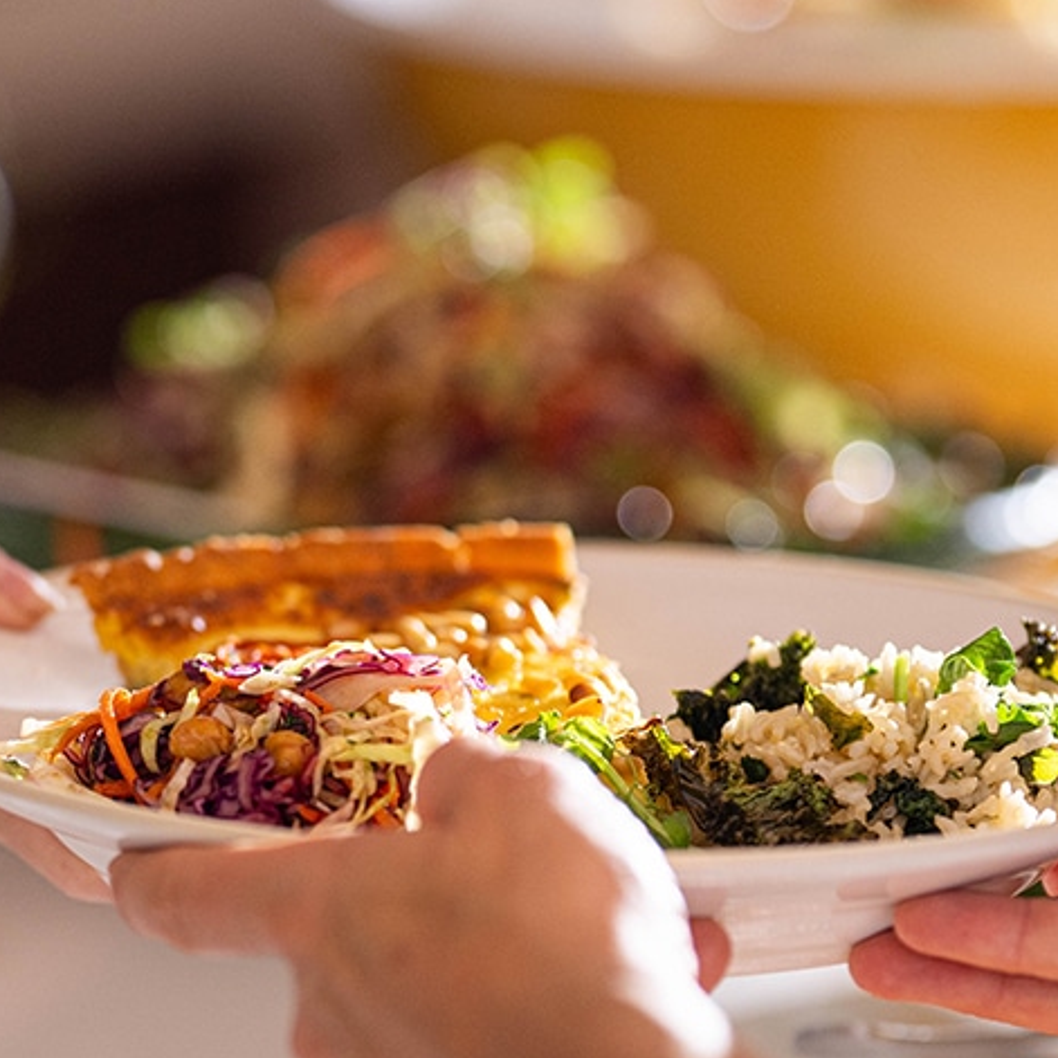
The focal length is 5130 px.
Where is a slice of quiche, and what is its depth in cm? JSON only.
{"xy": [371, 603], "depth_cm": 102.5}
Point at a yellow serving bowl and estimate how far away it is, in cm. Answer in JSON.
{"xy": [886, 153], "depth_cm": 154.9}
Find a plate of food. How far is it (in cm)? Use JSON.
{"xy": [569, 652], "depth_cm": 100.7}
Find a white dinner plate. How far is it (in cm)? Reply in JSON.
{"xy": [652, 636], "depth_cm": 105.9}
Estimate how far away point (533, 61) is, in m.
1.591
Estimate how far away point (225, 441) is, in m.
1.453
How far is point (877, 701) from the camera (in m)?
0.941
